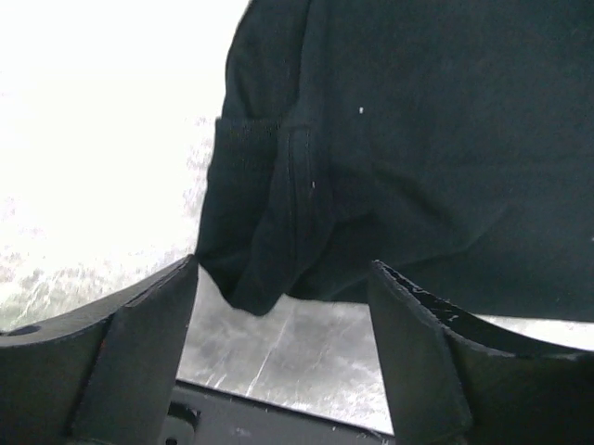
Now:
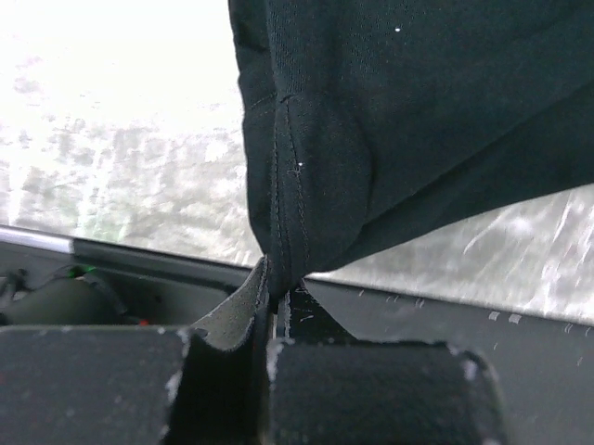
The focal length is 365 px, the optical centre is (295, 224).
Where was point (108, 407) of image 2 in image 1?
on the gripper
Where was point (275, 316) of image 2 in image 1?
on the gripper
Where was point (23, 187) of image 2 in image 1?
out of view
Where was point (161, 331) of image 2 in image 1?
on the gripper
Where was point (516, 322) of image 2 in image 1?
out of view
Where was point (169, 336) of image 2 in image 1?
on the gripper
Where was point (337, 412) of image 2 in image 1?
on the gripper
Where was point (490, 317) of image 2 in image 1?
out of view
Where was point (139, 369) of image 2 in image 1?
on the gripper
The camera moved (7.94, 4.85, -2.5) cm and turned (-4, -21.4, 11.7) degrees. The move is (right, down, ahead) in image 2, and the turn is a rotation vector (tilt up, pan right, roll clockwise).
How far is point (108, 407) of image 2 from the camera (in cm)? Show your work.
Same point in image 1: it moves with the camera, so can't triangulate
Estimated depth ≈ 3.0 cm
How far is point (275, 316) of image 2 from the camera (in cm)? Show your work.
Same point in image 1: it moves with the camera, so can't triangulate
Estimated depth ≈ 8.9 cm
